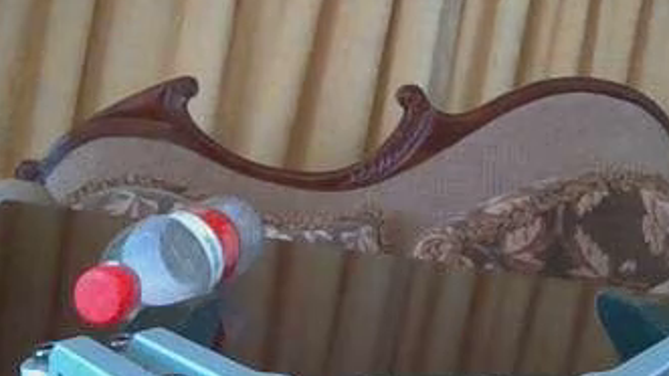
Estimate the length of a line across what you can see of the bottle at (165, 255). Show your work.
True size ≈ 5.6 cm
Endpoints: (152, 218), (181, 300)
Size in pixels = sqrt((181 - 152)^2 + (300 - 218)^2) = 87 px
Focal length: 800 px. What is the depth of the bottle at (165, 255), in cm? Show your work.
Distance from the camera = focal length * true size / size in pixels = 800 * 5.6 / 87 = 51.5 cm
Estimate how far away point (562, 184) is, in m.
1.854
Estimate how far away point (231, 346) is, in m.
0.494
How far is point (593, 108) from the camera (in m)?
2.080
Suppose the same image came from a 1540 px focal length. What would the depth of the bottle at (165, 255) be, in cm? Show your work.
Distance from the camera = focal length * true size / size in pixels = 1540 * 5.6 / 87 = 99.1 cm
